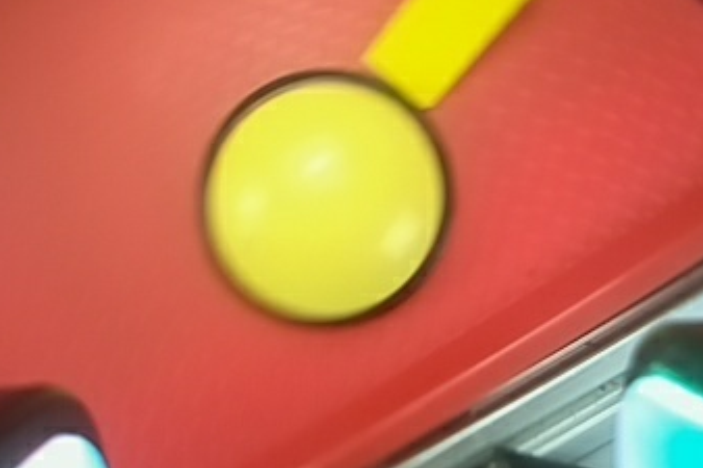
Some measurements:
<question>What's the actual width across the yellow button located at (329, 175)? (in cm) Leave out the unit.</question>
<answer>8.0</answer>
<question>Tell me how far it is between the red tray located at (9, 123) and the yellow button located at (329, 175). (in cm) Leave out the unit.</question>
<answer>12.5</answer>
